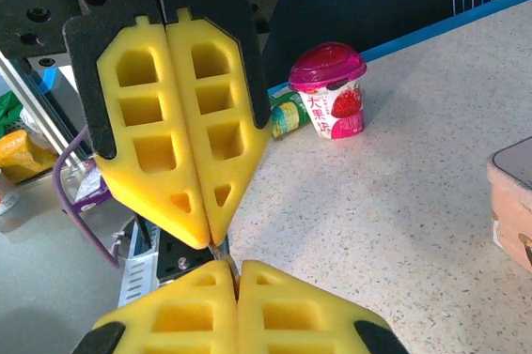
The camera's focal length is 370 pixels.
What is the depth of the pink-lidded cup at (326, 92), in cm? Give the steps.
Actual size ≈ 12.7 cm
Endpoints: (324, 137), (329, 42)
Size in pixels = sqrt((329 - 324)^2 + (137 - 42)^2) = 95 px
Distance = focal length * actual size / size in pixels = 370 * 12.7 / 95 = 49.5 cm
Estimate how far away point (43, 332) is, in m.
0.414
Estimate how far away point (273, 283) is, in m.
0.078
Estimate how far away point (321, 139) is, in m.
0.523
